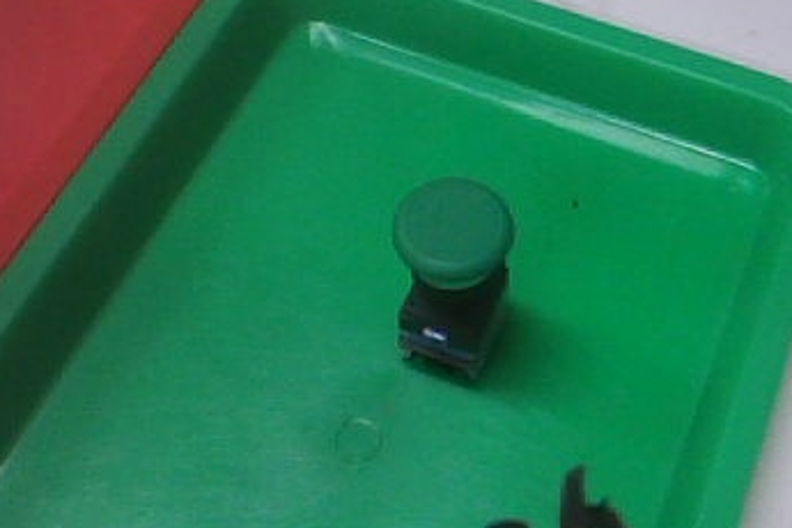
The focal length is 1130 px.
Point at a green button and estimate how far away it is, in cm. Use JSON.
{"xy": [453, 226], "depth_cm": 35.1}
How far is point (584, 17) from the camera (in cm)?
45.8
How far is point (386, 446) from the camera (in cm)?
39.2
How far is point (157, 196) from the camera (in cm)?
42.8
